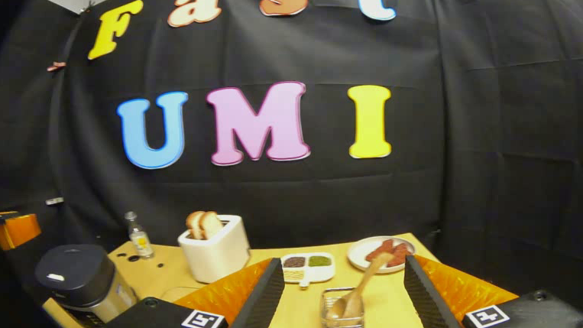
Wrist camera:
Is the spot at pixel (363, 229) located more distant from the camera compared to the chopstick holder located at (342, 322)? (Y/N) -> Y
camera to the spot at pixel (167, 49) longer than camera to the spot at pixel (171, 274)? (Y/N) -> Y
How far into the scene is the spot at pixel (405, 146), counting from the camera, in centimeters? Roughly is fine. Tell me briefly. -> About 93 cm from the camera.
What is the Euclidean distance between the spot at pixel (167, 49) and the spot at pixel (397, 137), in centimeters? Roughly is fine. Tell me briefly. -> Just about 104 cm.
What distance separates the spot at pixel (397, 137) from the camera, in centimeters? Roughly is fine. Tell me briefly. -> Somewhere near 93 cm.
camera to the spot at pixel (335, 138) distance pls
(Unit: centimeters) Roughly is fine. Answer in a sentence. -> Its depth is about 91 cm.
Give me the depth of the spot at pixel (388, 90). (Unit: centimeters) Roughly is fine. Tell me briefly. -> Close to 91 cm.
